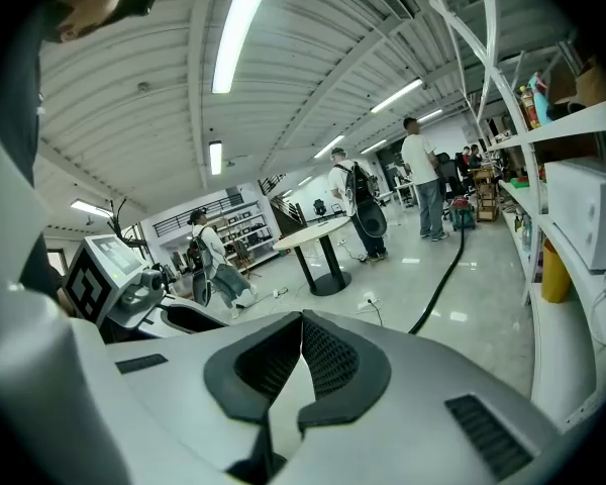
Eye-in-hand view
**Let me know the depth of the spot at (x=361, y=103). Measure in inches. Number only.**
90.0

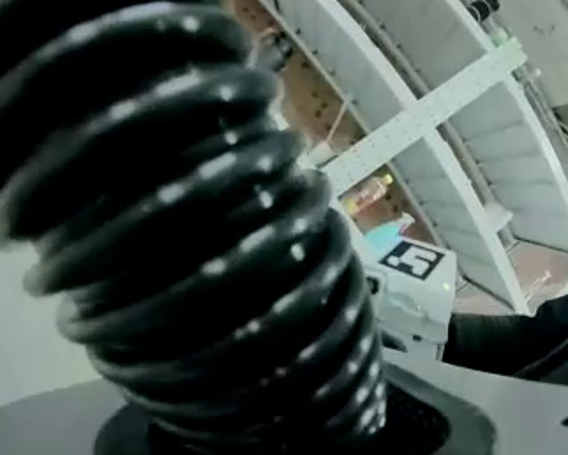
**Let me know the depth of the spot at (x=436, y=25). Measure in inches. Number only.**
35.3

